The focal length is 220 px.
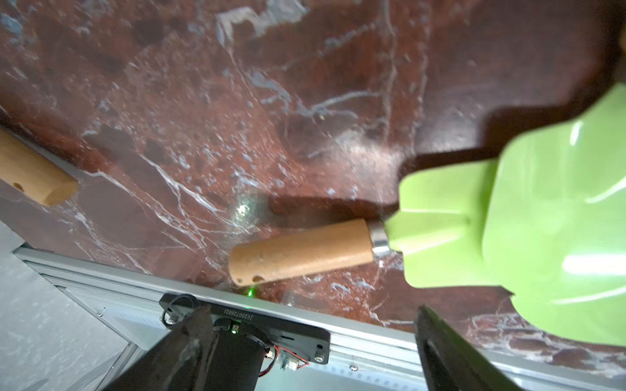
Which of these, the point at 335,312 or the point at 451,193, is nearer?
the point at 451,193

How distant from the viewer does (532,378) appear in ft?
0.641

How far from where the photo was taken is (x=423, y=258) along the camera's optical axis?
122 millimetres

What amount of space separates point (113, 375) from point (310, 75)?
63.8cm

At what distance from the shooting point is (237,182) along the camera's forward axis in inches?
5.20

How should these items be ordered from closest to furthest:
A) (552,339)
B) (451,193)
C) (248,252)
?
(451,193)
(248,252)
(552,339)

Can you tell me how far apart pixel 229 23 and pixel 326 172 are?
71 millimetres

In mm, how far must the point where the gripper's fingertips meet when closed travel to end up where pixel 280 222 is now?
64

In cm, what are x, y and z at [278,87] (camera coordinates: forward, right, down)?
(9.5, -1.5, -4.3)

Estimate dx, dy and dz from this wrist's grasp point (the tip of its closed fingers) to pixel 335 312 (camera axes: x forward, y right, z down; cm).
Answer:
(10.6, 2.2, 5.1)

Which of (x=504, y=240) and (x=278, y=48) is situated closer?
(x=278, y=48)

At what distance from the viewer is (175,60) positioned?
97 mm

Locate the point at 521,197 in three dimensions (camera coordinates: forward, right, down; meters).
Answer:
(0.093, 0.089, 0.001)

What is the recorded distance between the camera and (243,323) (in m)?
0.234

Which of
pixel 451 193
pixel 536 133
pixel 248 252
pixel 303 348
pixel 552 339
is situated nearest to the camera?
pixel 536 133

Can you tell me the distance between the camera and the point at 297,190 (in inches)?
4.97

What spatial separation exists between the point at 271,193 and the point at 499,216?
115mm

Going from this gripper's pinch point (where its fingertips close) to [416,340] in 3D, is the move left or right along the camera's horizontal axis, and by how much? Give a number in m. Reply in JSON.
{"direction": "right", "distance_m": 0.045}

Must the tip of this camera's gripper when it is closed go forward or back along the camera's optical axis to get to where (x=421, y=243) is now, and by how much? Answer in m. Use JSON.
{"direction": "forward", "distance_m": 0.021}

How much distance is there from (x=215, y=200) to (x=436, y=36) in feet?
0.456

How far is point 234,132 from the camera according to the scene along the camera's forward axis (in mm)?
112

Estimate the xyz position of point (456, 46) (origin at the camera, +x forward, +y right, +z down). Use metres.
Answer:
(0.074, 0.049, -0.047)

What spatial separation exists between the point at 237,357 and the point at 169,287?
0.341 feet

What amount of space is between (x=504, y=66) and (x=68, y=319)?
0.583m

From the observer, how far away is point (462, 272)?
0.124 metres

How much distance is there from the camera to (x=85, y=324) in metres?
0.378
